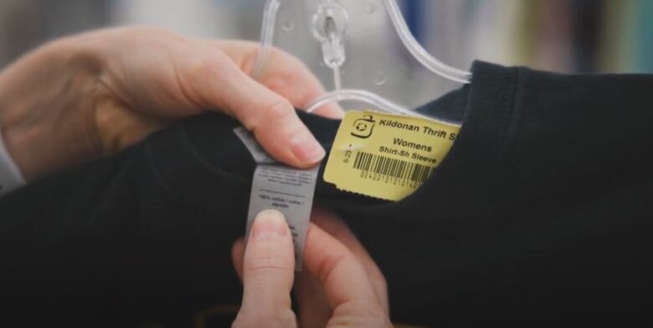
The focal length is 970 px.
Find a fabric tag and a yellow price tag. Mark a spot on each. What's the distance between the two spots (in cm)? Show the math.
Fabric tag: at (280, 192), depth ≈ 39.3 cm
Yellow price tag: at (386, 153), depth ≈ 38.7 cm
Difference across the image ≈ 4.5 cm
Depth difference = 39.3 - 38.7 = 0.6 cm
Straight-line distance = √(difference across the image² + depth difference²) = √(4.5² + 0.6²) = 4.5 cm
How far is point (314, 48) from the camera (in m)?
0.449
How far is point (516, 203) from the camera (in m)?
0.370
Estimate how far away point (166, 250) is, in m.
0.426
